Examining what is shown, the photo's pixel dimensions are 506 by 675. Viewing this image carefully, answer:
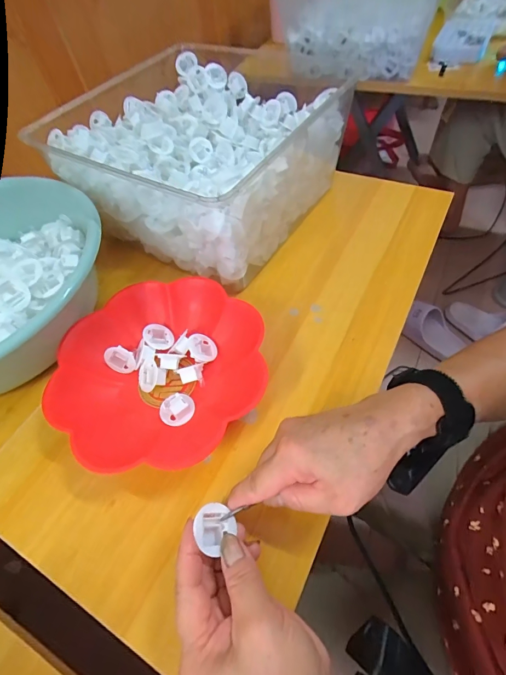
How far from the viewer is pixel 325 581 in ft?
1.250

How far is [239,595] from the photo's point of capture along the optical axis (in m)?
0.214

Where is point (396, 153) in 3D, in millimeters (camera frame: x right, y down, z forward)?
(511, -658, 1273)

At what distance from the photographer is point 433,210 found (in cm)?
49.4

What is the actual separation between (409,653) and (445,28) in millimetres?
1040

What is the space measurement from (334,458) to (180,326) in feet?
0.758

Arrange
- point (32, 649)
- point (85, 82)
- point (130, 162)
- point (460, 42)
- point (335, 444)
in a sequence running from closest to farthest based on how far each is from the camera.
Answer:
point (335, 444), point (32, 649), point (130, 162), point (85, 82), point (460, 42)

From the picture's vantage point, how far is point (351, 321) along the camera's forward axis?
0.388m

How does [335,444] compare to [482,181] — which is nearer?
[335,444]

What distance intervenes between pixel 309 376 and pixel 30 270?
289 millimetres

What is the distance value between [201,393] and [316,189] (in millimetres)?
313

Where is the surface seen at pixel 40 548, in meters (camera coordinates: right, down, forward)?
(-0.173, 0.172, 0.290)

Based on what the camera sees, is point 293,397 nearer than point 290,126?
Yes

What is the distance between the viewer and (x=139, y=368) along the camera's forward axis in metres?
0.365

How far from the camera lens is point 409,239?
471 mm

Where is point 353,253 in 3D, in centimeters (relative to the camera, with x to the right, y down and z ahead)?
(13.3, -11.1, 47.1)

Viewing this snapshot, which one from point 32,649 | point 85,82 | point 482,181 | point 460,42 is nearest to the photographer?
point 32,649

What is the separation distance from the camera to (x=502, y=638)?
21.0 cm

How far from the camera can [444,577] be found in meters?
0.295

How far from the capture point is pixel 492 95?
2.108 ft

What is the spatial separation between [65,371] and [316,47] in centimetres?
69.9

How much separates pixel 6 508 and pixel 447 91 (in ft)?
3.056
